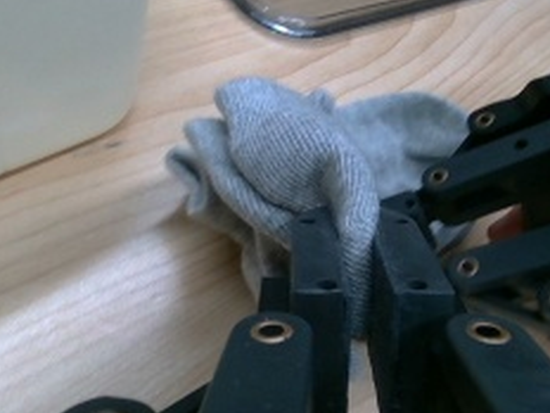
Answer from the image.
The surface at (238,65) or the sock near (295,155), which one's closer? the sock near (295,155)
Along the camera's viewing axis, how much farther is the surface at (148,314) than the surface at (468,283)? 2.7 centimeters
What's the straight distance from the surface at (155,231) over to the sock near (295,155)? 7.8 centimeters
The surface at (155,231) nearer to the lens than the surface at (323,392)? no
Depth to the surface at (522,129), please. 15.1 centimeters
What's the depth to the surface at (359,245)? 9.1 centimeters
